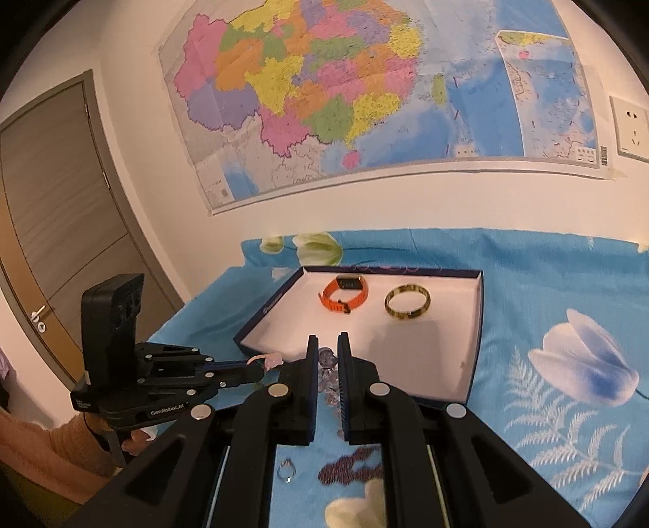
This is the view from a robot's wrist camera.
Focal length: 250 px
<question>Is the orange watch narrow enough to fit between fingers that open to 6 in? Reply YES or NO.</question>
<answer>YES.</answer>
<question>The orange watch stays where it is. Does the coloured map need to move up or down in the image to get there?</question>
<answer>Down.</answer>
